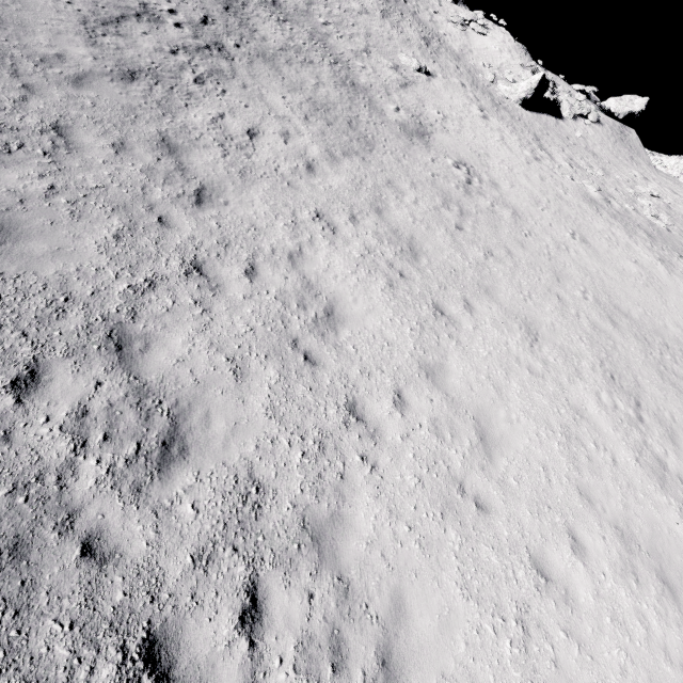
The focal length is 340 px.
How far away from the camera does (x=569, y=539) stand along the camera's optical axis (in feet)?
21.2

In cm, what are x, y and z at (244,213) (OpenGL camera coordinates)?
(-234, 310, -829)

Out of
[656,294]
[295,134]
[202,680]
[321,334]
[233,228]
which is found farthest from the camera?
[656,294]

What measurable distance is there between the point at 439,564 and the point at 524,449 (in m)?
3.30

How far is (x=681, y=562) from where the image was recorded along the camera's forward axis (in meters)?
6.92

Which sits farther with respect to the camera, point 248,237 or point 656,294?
point 656,294

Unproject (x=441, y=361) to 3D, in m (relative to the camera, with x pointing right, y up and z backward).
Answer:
(2.34, -0.46, -8.02)

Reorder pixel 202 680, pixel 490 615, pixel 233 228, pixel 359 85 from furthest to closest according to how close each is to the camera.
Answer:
pixel 359 85 → pixel 233 228 → pixel 490 615 → pixel 202 680

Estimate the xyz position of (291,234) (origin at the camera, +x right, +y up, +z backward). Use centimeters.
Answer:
(-126, 272, -865)

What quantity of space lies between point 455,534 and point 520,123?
94.7 feet

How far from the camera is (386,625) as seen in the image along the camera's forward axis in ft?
15.5

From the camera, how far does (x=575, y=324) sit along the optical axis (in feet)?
35.4

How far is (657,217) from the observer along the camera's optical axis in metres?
20.8

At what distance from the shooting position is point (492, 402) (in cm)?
783

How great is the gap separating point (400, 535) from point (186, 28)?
1740 centimetres

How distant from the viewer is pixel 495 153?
18656 millimetres

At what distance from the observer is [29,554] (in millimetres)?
3633

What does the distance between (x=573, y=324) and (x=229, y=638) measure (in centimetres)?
1165

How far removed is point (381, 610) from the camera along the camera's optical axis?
4801 mm

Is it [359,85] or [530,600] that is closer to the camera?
[530,600]

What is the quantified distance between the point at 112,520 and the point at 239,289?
4.32 meters

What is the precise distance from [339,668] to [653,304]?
16233 millimetres
